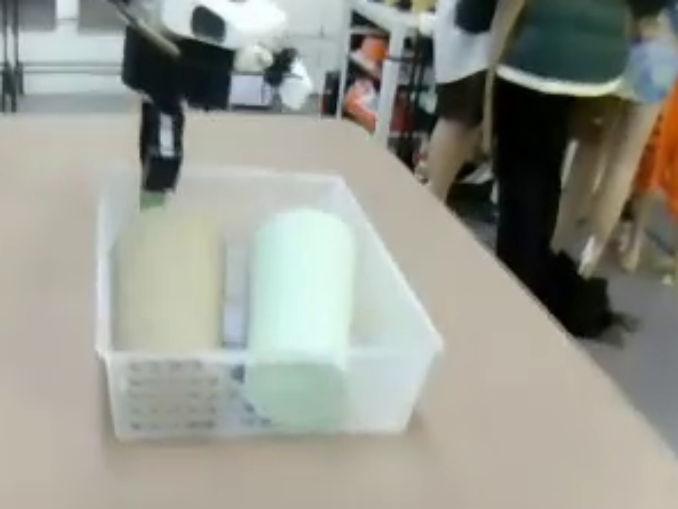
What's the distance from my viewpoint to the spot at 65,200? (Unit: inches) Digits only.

32.9

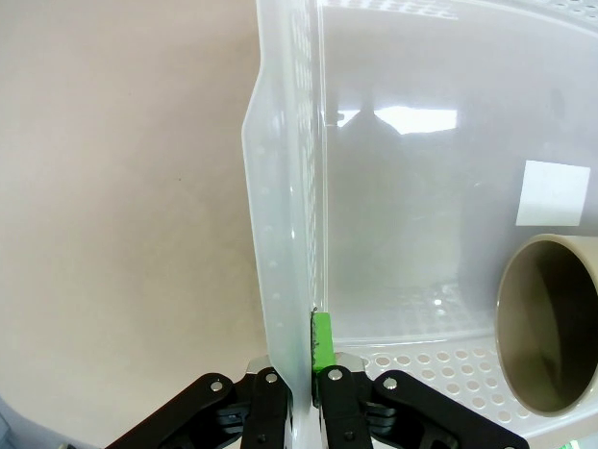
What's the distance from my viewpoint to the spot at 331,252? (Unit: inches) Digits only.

7.1

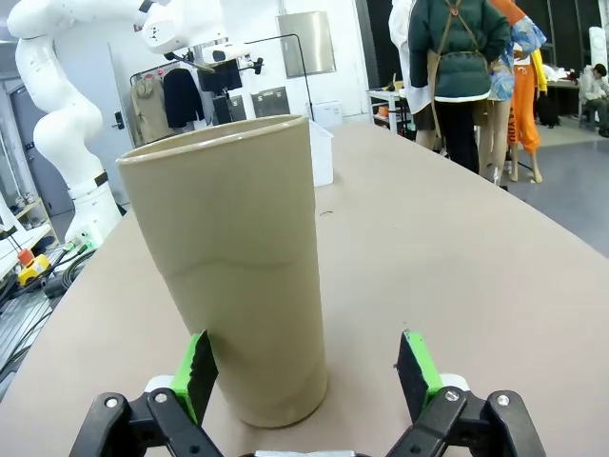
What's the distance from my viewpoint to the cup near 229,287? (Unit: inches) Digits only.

5.0

